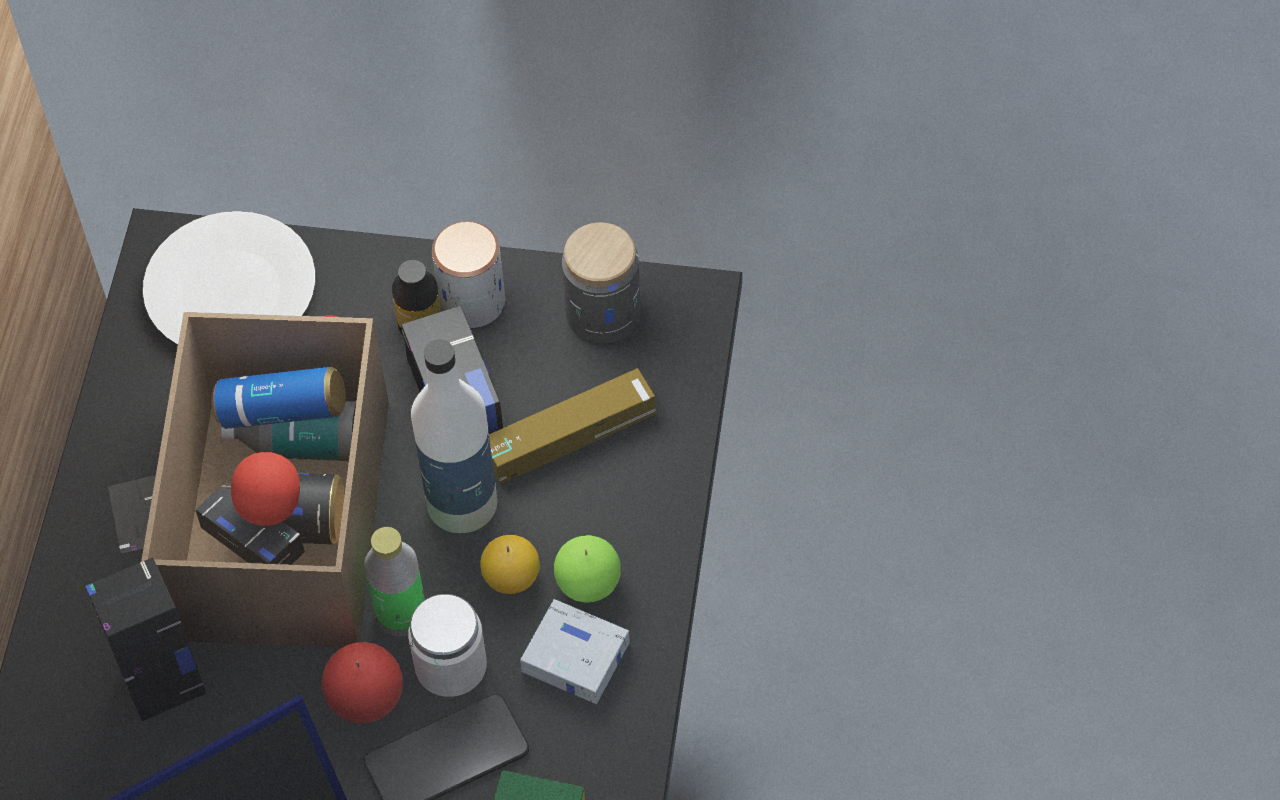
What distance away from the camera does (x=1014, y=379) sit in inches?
151.66

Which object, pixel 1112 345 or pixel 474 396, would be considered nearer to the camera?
pixel 474 396

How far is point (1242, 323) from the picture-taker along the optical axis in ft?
12.771

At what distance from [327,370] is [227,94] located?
1342mm

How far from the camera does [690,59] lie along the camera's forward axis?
4.158 m

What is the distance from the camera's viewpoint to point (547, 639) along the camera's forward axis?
2.856 meters

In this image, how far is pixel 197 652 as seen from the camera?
2.890 meters

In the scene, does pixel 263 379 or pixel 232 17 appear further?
pixel 232 17

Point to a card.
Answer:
[132, 511]

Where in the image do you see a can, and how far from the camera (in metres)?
(469,271), 3.000 metres

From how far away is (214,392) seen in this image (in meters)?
2.925

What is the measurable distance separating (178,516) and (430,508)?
264 mm

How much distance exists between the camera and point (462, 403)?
2.779 metres

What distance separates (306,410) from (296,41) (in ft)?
4.639

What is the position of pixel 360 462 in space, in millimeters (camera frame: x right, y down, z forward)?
(-287, 64, 2848)

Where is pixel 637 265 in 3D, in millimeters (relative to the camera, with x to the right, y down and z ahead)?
(-3, -146, 3003)

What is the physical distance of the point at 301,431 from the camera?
295.5 centimetres

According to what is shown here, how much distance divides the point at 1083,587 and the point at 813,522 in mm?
370

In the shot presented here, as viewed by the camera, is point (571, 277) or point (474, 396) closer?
point (474, 396)
